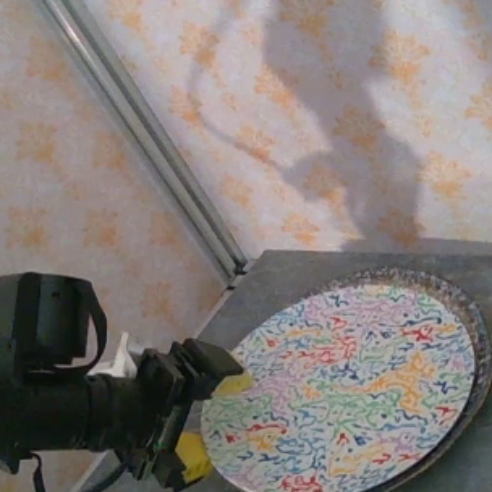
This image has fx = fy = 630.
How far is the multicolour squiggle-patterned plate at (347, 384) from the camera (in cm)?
55.3
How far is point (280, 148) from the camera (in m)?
0.695
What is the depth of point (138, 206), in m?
0.794
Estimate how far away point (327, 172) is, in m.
0.681
